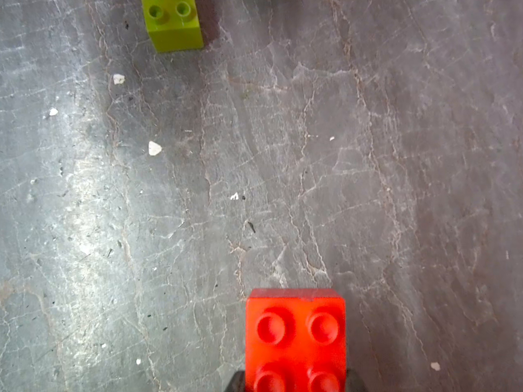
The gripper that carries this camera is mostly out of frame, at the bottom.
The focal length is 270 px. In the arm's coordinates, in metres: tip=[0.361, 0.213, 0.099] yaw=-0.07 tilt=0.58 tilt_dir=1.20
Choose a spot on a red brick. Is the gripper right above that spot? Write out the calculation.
Red brick: pixel (295, 369)
Spot straight below the gripper: (288, 383)
Offset right in the picture ≈ -0.001 m
Offset up in the picture ≈ 0.009 m
Picture right, in the arm's axes = (cos(yaw), sin(yaw)) = (cos(-0.07), sin(-0.07)) = (0.998, -0.070)
Picture up, in the arm's axes = (-sin(yaw), cos(yaw)) = (0.070, 0.998)
Move = offset right · picture right + offset up · picture up = -0.001 · (0.998, -0.070) + 0.009 · (0.070, 0.998) = (0.000, 0.009) m
Target = tip + move = (0.361, 0.213) + (0.000, 0.009) = (0.361, 0.222) m
Distance to move = √(0.000² + 0.009²) = 0.009 m
Lined up (within 0.02 m)? 0.009 < 0.02, so yes
